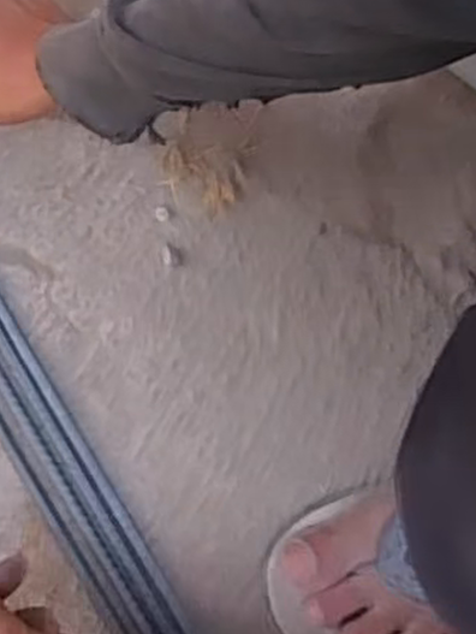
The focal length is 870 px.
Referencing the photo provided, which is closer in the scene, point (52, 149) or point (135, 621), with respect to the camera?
point (135, 621)

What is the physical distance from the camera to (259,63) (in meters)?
0.410

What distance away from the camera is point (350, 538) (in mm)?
553

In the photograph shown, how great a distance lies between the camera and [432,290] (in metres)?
0.622

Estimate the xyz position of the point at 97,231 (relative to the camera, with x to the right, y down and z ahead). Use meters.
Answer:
(-0.097, -0.059, 0.602)

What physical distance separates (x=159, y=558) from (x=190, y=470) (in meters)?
0.055

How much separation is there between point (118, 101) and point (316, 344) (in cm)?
22.6

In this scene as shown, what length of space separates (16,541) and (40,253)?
184mm

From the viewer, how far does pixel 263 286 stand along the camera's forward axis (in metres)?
0.607

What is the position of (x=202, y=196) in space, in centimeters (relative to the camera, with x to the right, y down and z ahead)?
(-2.5, -8.4, 60.6)

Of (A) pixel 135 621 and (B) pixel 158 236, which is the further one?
(B) pixel 158 236

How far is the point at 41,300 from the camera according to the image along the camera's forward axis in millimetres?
586

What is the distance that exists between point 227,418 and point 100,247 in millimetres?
142

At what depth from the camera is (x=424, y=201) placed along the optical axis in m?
0.645

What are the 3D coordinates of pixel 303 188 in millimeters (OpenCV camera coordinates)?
(47, -93, 628)

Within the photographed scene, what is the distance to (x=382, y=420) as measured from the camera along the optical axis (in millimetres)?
596

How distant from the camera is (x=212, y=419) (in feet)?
1.928

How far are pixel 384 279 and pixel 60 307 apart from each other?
22.2 cm

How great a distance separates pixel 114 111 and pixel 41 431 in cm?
21.4

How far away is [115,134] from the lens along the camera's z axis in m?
0.490
